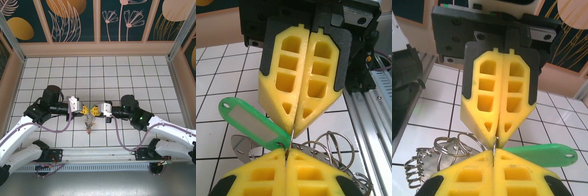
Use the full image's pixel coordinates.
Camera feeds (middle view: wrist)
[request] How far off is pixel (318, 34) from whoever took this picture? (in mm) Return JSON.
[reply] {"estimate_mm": 104}
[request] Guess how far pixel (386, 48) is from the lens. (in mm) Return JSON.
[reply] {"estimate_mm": 529}
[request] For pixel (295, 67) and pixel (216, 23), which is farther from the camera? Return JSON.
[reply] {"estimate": "pixel (216, 23)"}
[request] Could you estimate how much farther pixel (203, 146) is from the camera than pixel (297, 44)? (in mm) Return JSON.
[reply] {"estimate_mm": 261}
